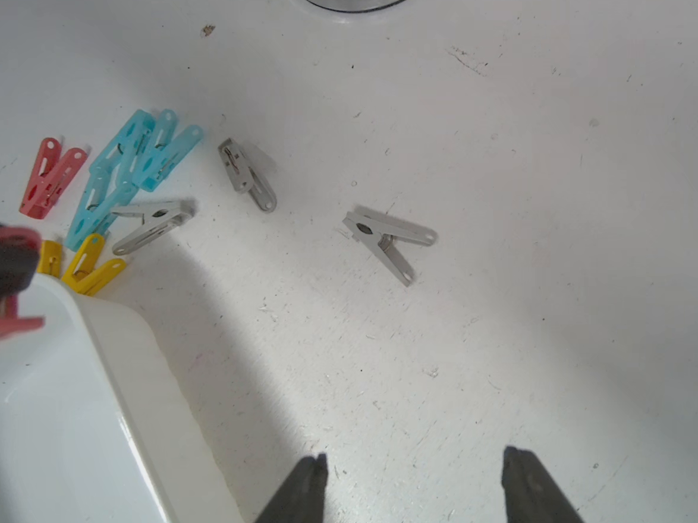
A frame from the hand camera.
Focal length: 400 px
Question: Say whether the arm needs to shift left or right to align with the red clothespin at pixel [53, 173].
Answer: left

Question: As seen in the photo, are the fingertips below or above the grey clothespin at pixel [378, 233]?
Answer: below

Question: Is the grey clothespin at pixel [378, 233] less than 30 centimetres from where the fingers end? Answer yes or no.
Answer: yes

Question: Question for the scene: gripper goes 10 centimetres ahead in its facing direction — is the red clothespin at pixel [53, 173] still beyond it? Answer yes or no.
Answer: yes

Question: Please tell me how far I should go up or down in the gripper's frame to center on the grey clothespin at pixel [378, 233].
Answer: down by 2.5 centimetres

